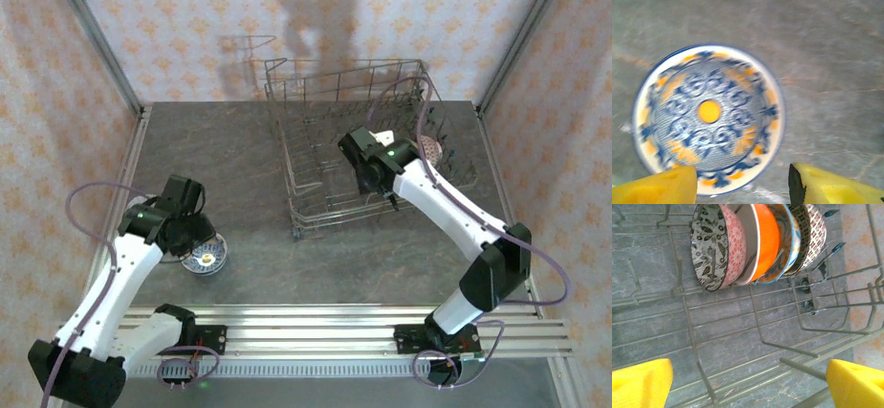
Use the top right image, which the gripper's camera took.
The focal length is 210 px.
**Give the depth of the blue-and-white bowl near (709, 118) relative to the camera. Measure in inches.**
8 in

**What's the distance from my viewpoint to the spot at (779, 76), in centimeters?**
25 cm

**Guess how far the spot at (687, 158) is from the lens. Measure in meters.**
0.19 m

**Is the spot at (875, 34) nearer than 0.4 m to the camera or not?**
Yep

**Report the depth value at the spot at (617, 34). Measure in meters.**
0.20 m

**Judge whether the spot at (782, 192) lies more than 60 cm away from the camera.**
Nope

